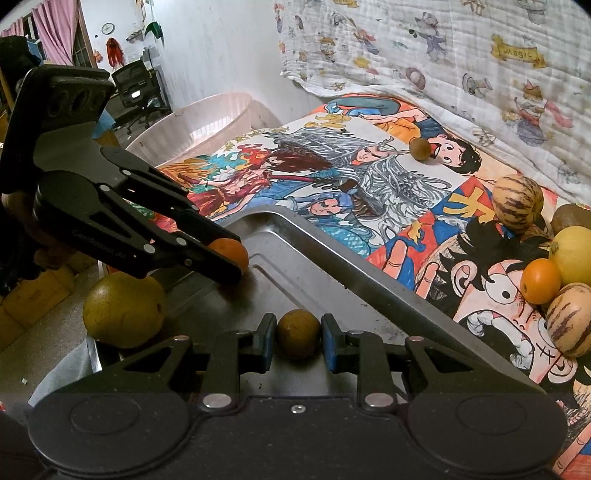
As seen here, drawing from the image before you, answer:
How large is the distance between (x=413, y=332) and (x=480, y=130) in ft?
0.94

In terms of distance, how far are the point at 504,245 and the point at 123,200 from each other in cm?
29.2

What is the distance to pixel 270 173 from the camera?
288 millimetres

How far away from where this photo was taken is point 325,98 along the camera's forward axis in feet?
1.79

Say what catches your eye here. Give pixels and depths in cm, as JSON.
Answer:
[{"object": "metal tray", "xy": [369, 291], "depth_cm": 18.0}, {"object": "small brownish fruit", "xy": [298, 339], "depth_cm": 14.2}]

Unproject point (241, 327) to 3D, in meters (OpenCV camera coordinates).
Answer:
(-0.039, 0.049, 0.181)

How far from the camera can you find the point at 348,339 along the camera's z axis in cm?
10.5

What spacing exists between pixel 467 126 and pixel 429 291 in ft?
0.84

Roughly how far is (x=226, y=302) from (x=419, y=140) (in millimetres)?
268

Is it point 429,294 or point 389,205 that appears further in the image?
point 389,205

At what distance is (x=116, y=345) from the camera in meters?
0.15

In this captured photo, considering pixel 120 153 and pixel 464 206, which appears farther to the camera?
pixel 464 206

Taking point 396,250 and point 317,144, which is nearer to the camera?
point 396,250

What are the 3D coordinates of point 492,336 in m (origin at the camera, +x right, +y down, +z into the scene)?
(0.129, 0.055, 0.146)

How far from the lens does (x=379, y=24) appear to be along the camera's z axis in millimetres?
307

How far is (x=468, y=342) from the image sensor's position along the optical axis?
13.7cm

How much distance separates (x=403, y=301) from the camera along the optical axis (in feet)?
0.54

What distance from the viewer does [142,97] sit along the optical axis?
2.73 m
